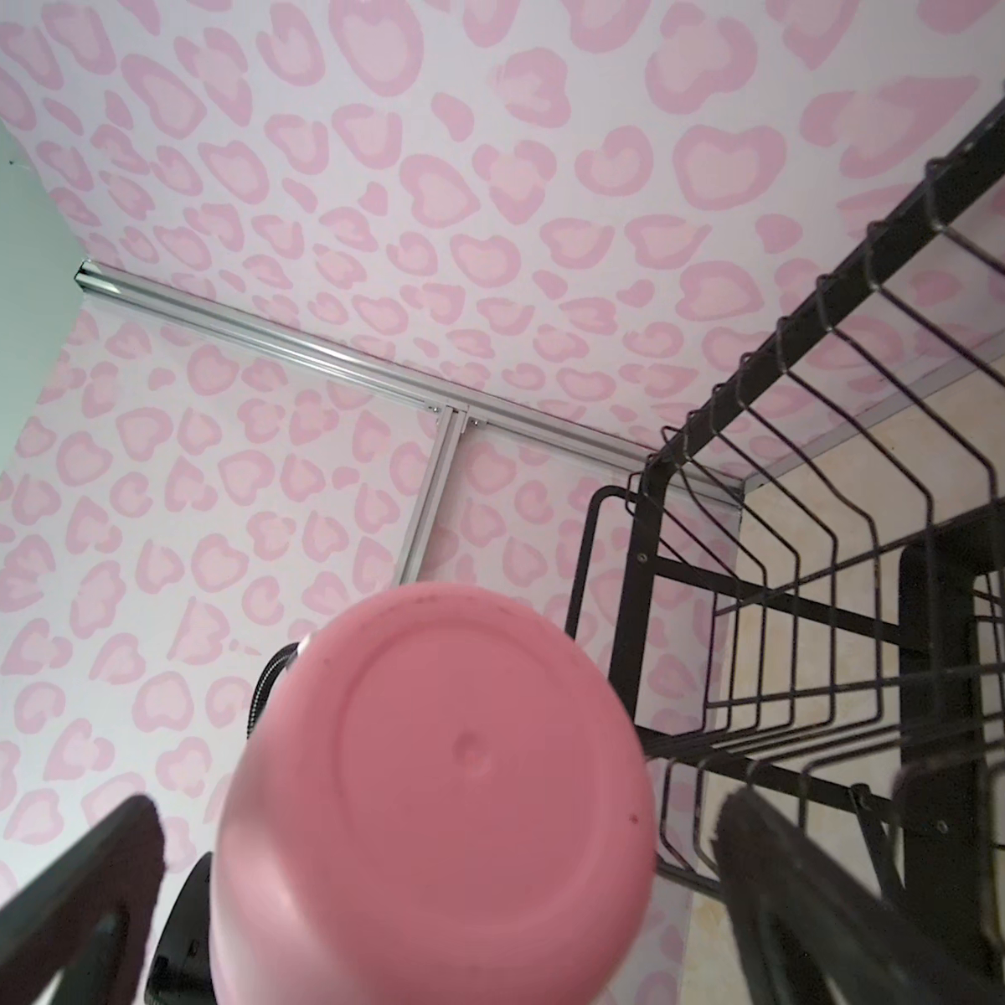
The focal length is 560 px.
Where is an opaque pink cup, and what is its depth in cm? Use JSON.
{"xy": [435, 860], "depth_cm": 7.3}
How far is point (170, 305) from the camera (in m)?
0.782
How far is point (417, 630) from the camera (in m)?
0.093
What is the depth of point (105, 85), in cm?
52.2
